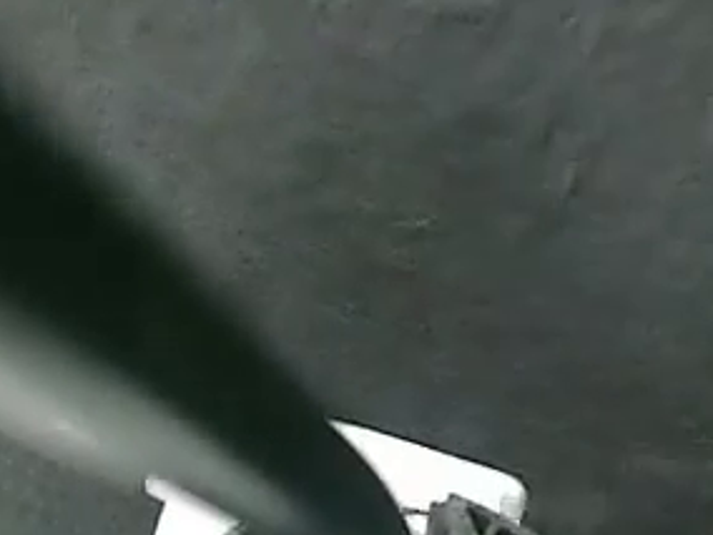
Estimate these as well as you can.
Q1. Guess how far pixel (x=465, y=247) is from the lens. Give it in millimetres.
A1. approximately 180 millimetres

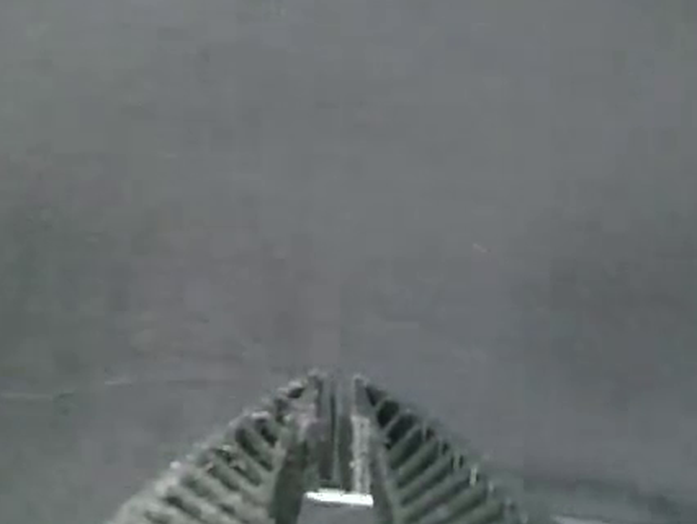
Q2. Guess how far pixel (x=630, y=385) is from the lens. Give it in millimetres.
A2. approximately 199 millimetres

